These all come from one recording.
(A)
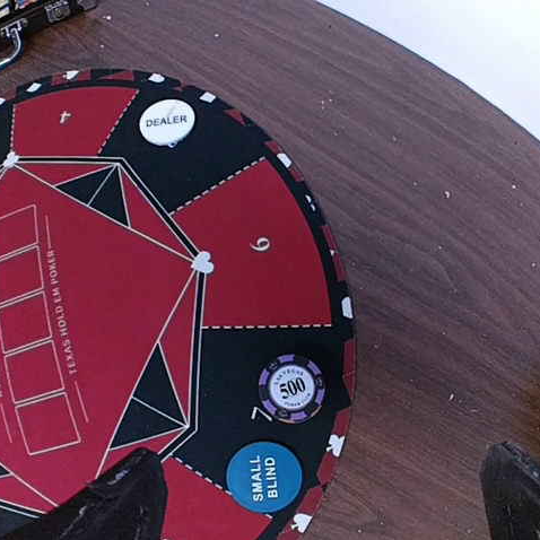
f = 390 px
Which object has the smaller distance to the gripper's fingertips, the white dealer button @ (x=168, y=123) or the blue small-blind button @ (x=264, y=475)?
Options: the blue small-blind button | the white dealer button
the blue small-blind button
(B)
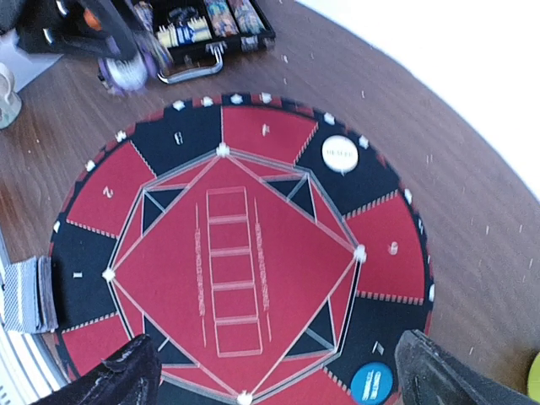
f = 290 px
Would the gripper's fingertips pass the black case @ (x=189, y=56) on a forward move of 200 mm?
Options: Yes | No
No
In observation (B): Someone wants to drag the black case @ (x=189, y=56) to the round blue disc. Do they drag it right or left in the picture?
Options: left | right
right
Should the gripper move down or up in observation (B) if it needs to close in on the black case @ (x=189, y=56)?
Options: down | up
up
